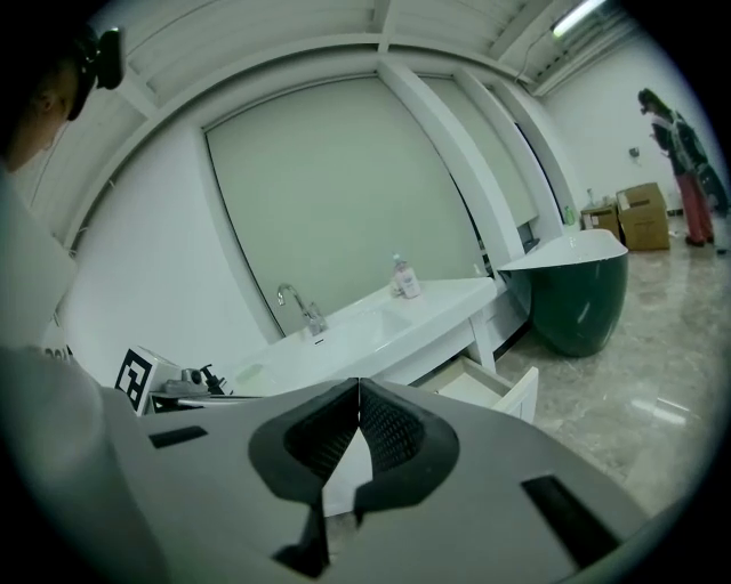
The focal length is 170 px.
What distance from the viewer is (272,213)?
0.890m

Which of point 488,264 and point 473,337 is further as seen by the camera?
point 488,264

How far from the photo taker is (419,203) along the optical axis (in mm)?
1039

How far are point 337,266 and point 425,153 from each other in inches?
41.51

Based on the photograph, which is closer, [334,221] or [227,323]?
[227,323]

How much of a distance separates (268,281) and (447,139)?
1511mm

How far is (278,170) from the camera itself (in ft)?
2.854

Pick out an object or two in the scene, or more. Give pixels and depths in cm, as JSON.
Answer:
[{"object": "open drawer", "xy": [493, 392], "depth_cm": 34.6}]

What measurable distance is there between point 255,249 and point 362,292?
0.683 metres

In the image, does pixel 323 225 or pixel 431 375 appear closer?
pixel 431 375

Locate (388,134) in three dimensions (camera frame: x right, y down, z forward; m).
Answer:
(0.169, -1.130, 0.968)

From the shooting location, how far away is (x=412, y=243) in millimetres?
1050

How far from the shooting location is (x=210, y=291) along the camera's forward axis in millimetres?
670

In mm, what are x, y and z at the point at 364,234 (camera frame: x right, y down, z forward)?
(-2, -344, 992)

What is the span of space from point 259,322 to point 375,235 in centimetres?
79.7

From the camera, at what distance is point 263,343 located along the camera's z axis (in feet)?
2.410

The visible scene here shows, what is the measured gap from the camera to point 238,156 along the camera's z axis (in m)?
0.808

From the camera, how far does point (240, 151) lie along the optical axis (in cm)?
80.6
